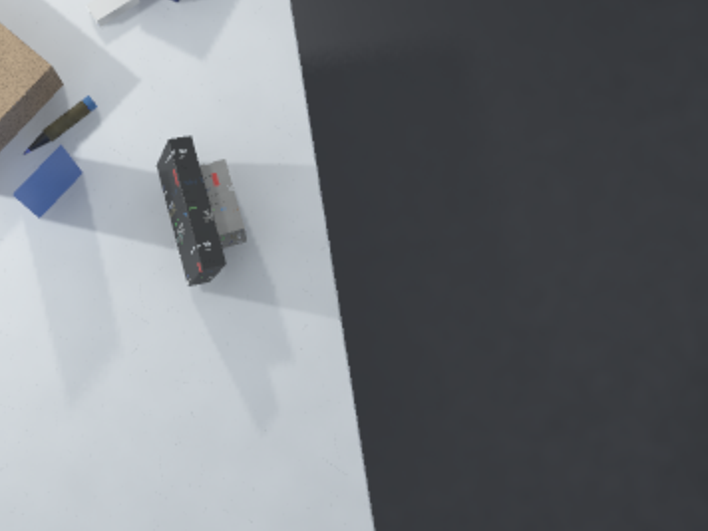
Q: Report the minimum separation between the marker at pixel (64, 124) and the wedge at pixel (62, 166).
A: Approximately 1.8 centimeters
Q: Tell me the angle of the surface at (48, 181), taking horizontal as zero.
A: Approximately 90°
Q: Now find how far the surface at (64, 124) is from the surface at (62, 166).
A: Approximately 8.1 centimeters
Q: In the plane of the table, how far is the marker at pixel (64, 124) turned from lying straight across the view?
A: Approximately 41°
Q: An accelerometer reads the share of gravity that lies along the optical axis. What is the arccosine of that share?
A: Approximately 11°
